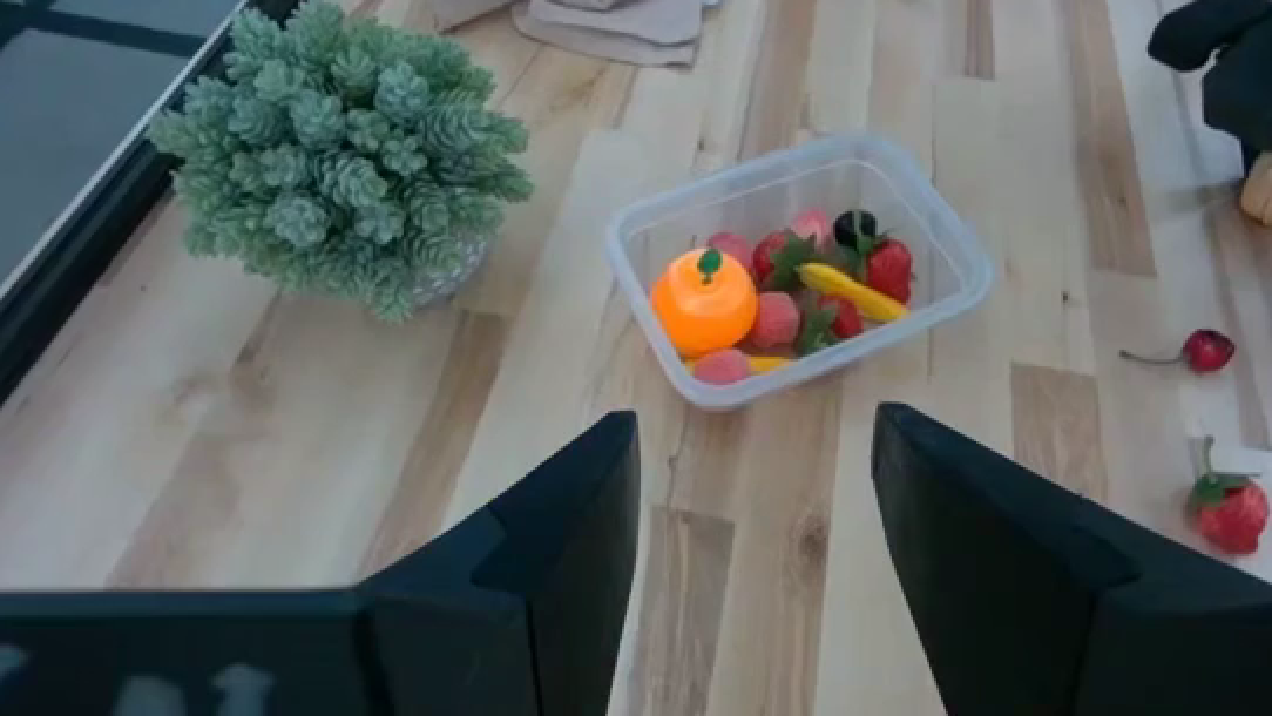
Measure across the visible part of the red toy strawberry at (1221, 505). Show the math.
Physical size ≈ 3.2 cm
Opposite edges: (1197, 530), (1248, 477)
Size in pixels = √((1248 - 1197)² + (530 - 477)²) = 74 px
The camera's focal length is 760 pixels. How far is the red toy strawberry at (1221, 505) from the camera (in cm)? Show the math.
Depth = focal length × physical size / size in pixels = 760 × 3.2 / 74 = 32.9 cm
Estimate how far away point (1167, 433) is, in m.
0.389
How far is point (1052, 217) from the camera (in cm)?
46.5
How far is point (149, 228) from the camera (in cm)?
42.8
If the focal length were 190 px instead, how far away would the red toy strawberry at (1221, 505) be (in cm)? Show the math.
Depth = focal length × physical size / size in pixels = 190 × 3.2 / 74 = 8.2 cm
